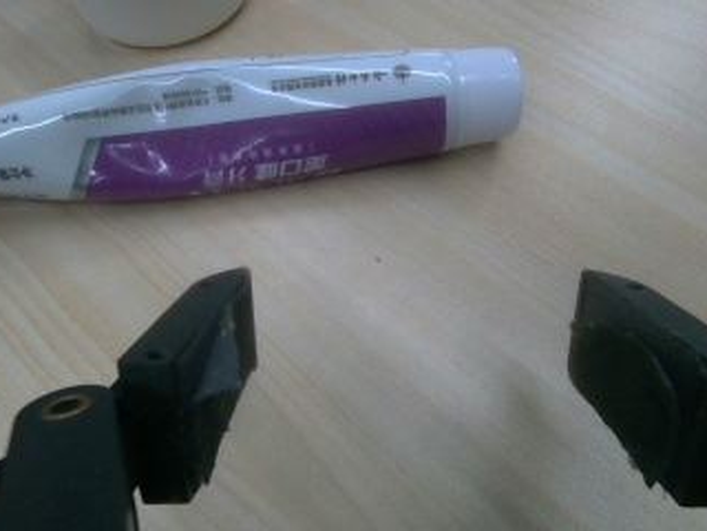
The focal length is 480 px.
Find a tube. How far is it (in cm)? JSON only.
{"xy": [233, 125], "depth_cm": 13.8}
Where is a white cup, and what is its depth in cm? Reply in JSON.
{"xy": [142, 23], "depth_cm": 18.5}
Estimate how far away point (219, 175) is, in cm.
14.4
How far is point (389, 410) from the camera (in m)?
0.125
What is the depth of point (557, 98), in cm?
17.2
